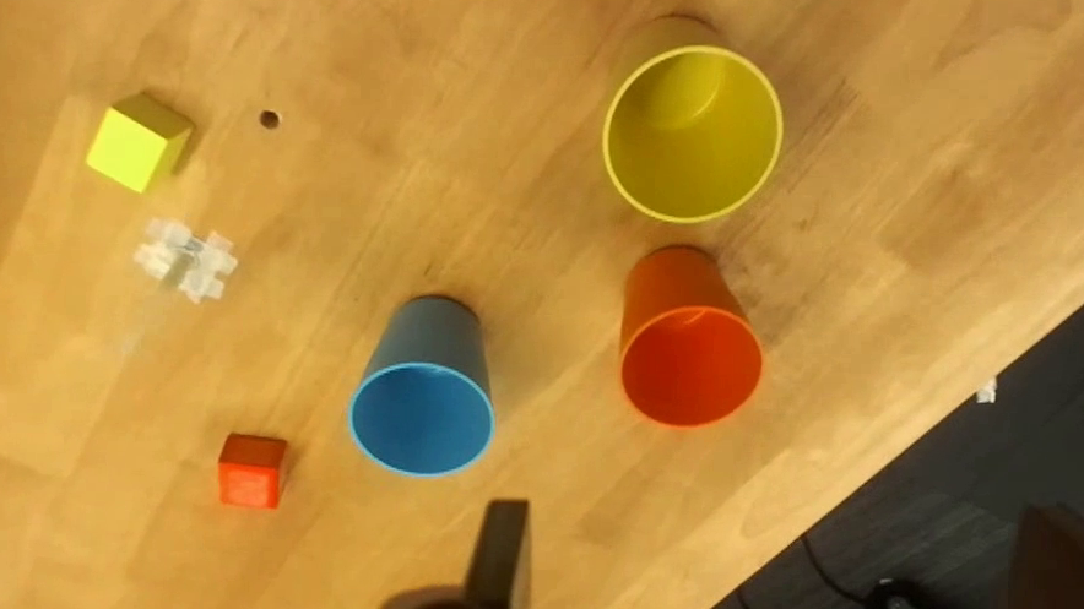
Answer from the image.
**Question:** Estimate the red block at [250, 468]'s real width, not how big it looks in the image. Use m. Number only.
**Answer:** 0.037

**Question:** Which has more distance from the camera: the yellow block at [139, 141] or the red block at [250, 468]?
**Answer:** red block

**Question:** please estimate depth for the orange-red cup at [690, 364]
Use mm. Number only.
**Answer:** 511

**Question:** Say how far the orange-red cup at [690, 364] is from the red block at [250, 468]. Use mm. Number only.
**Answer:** 282

